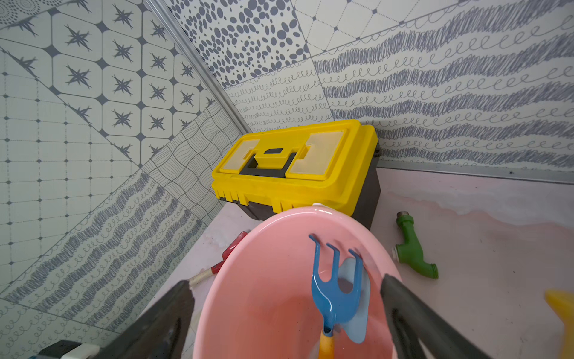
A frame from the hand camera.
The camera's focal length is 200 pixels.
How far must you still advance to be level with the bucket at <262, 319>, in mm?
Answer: 112 mm
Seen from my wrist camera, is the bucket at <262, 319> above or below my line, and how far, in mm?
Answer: 218 mm down
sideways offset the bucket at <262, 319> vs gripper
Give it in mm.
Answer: 34 mm left
